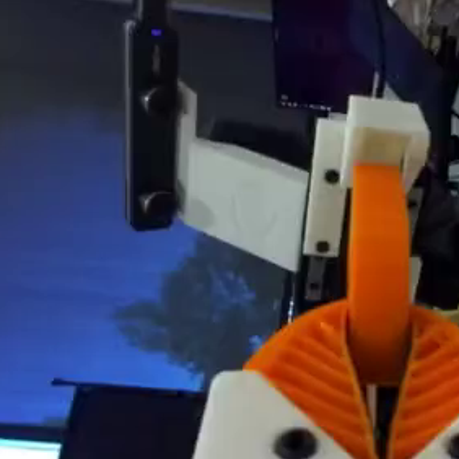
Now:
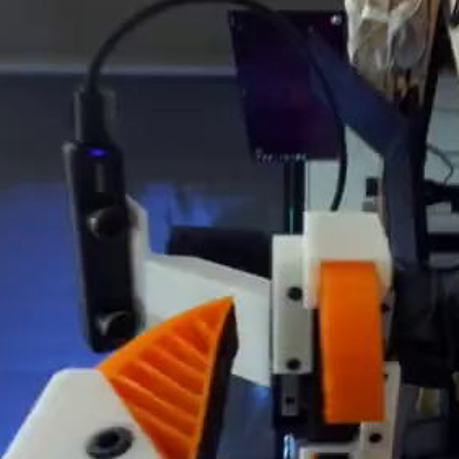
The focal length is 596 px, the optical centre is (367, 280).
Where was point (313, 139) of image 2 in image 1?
[341, 89]
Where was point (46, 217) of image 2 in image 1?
[67, 143]
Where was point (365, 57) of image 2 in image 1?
[404, 11]
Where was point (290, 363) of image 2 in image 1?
[319, 245]
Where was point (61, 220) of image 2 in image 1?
[81, 148]
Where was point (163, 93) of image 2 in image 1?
[194, 31]
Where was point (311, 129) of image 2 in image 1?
[341, 79]
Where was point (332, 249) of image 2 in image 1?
[378, 126]
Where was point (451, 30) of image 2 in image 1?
out of view
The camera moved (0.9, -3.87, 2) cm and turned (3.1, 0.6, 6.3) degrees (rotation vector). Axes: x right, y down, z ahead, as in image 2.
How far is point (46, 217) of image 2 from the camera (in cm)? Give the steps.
Same point in image 1: (67, 143)
Lens distortion: small
Corrected for the turn = (67, 143) rotated by (-3.1, -0.6, -6.3) degrees = (51, 210)
Shift in y = 210 - 217 = -7 px, too small to triangulate
Depth ≈ 290.2 cm
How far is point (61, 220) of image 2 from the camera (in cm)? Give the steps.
Same point in image 1: (81, 148)
Lens distortion: small
Corrected for the turn = (81, 148) rotated by (-3.1, -0.6, -6.3) degrees = (65, 213)
Shift in y = 213 - 220 = -7 px, too small to triangulate
Depth ≈ 289.9 cm
